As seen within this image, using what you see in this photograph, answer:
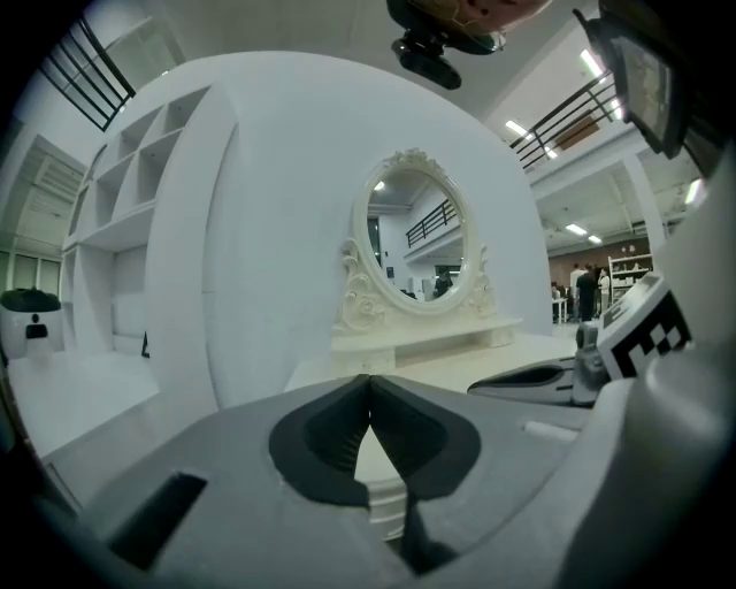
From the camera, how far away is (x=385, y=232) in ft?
2.05

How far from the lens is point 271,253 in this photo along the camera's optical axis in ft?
1.80

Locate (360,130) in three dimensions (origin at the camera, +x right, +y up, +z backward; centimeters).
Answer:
(-3.8, 74.7, -62.7)

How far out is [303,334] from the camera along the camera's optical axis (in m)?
0.56

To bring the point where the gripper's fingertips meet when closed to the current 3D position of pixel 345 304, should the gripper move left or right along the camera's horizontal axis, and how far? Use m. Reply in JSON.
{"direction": "left", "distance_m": 0.083}

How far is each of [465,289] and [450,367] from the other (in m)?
0.34

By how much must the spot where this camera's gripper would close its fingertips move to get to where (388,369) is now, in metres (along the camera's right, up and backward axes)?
(0.046, -0.164, -0.353)

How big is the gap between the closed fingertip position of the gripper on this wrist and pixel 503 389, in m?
0.12

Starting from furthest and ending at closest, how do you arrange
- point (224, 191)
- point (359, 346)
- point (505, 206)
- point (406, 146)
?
point (505, 206), point (406, 146), point (224, 191), point (359, 346)

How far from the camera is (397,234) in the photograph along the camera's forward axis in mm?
635

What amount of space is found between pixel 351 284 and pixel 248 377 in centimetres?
49.7

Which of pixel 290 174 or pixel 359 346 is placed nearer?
pixel 359 346

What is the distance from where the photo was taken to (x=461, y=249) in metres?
0.70

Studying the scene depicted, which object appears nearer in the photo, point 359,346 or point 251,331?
point 359,346

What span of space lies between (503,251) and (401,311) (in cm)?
65.7

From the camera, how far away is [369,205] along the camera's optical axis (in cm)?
61.2

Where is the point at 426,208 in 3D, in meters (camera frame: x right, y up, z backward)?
(0.241, 0.354, -0.671)

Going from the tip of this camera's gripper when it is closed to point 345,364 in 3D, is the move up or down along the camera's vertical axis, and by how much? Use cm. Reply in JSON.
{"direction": "down", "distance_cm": 13.5}

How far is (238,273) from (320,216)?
0.35 meters

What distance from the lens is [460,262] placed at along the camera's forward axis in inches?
27.28

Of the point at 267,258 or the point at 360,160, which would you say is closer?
the point at 267,258

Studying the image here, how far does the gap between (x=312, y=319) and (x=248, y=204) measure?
0.49 m

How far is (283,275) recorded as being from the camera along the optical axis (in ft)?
1.82

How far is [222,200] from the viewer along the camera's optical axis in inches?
20.05

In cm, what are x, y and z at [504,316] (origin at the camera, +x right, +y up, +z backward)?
(67.1, -12.0, -73.1)

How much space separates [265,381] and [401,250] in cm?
69.0

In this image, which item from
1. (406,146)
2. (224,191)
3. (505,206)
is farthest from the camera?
(505,206)
